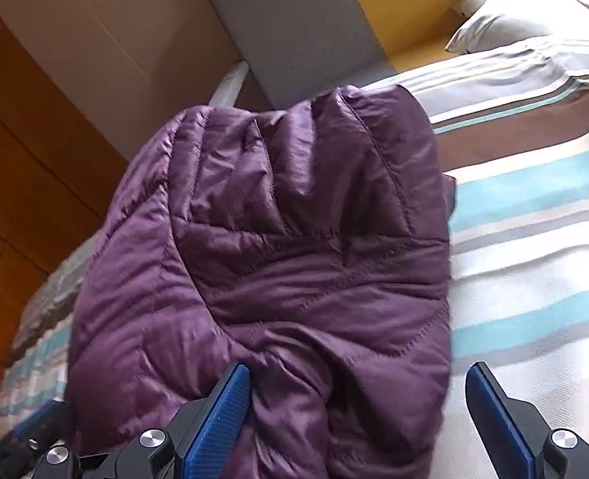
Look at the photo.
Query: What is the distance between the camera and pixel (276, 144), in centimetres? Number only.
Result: 17
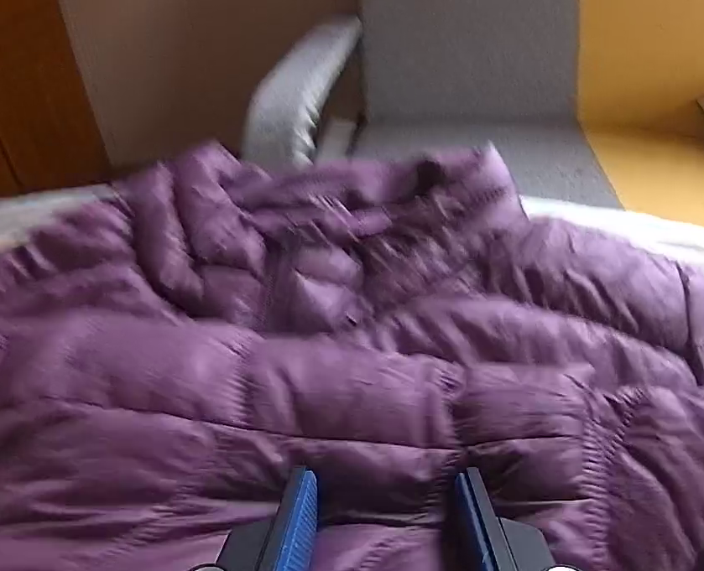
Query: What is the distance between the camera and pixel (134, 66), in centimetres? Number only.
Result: 129
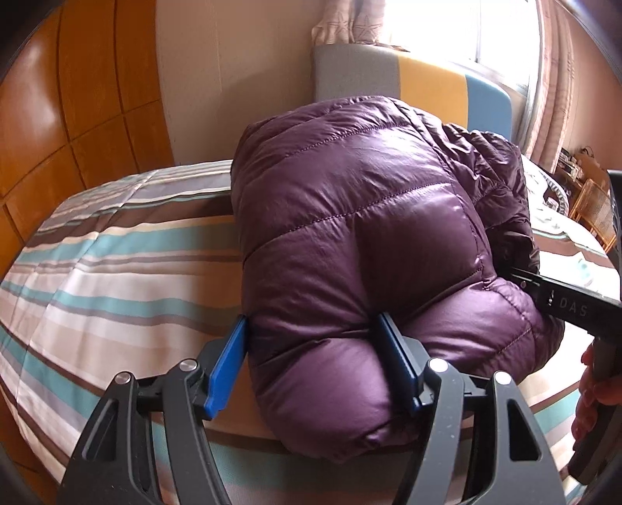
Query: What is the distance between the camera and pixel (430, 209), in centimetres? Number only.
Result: 11
